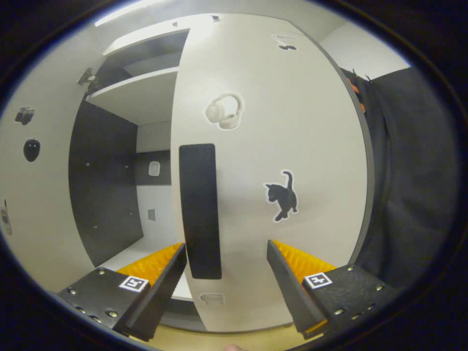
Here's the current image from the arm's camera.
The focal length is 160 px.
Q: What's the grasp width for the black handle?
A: 3.2 centimeters or so.
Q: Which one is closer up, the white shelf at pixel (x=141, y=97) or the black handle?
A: It looks like the black handle is nearer.
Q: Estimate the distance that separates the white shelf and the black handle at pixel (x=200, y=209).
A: Just about 35.5 centimeters.
